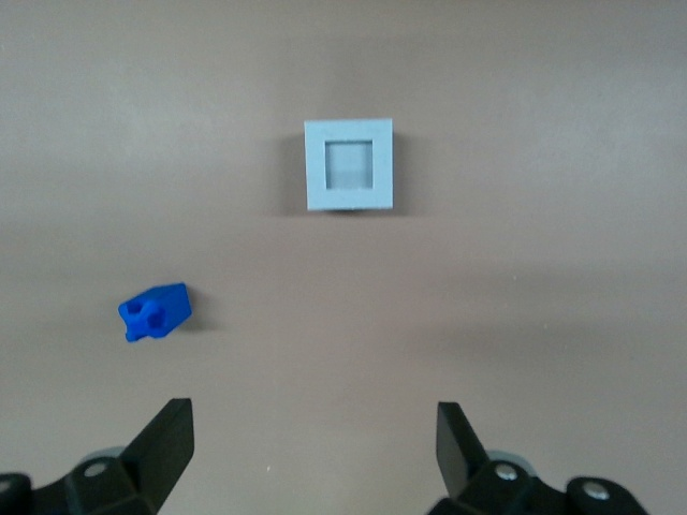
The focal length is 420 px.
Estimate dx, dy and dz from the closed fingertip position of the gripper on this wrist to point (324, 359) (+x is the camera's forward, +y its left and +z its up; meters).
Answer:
(0.401, 0.022, -0.084)

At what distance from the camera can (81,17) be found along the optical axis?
48.0 centimetres

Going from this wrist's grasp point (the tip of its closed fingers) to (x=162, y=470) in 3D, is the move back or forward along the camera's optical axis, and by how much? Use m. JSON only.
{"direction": "back", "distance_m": 0.038}

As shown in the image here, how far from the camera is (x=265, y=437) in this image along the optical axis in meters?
0.577

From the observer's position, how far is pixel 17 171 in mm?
512

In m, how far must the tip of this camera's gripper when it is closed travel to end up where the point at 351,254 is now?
0.380

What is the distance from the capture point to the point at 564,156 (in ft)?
1.660

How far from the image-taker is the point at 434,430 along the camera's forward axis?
0.575m

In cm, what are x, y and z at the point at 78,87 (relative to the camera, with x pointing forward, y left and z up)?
(49.4, 32.5, 20.6)

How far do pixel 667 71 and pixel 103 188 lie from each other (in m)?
0.701

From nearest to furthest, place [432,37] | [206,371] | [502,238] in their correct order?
[432,37]
[502,238]
[206,371]

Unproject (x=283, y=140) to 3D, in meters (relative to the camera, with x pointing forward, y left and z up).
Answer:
(0.504, 0.079, 0.144)

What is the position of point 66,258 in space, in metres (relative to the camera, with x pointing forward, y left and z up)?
(0.533, 0.367, 0.000)

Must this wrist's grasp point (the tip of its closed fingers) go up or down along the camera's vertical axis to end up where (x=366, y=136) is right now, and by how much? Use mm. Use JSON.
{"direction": "up", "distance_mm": 179}

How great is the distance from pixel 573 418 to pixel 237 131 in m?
0.591

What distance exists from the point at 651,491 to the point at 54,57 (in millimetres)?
979

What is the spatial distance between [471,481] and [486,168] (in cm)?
46.0

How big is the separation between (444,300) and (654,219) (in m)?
0.283

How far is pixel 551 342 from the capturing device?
0.550 m

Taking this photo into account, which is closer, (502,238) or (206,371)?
(502,238)

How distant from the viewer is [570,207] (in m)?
0.518

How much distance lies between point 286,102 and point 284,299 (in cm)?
24.7

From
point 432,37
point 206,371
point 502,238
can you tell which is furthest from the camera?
point 206,371

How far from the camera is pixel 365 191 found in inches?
17.21

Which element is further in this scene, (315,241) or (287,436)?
(287,436)

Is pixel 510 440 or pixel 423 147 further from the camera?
pixel 510 440

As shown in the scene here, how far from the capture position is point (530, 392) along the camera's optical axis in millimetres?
563
